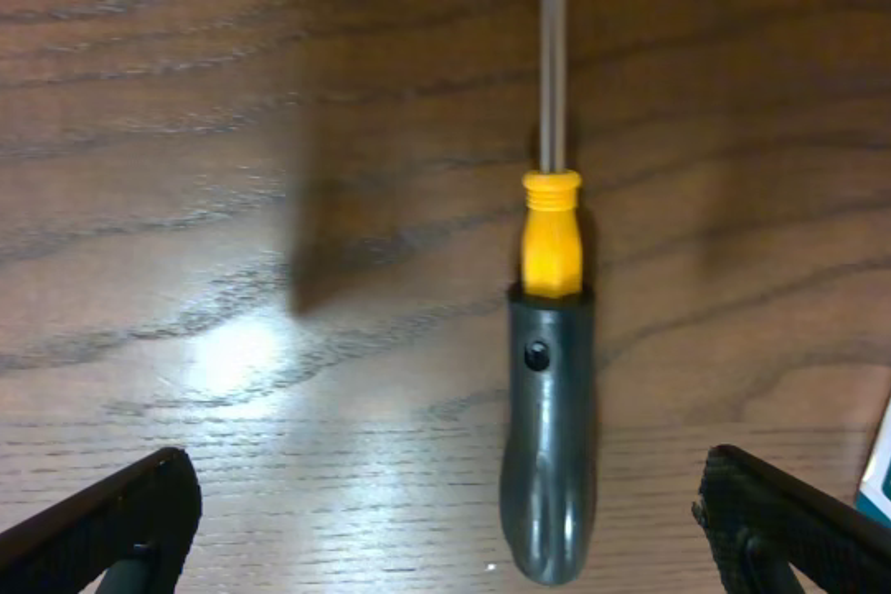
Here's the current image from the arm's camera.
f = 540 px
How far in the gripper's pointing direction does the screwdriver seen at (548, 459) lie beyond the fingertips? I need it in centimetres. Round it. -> About 2cm, forward only.
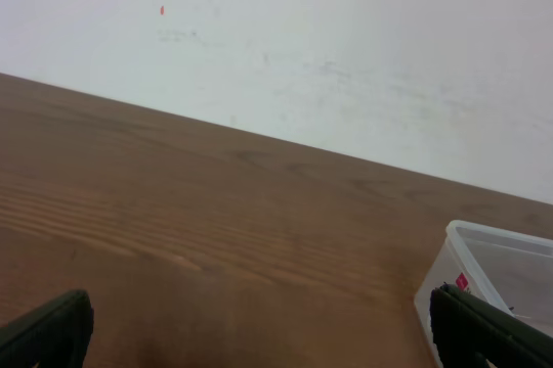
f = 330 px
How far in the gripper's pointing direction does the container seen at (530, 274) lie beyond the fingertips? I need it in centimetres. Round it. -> About 20cm, forward only.
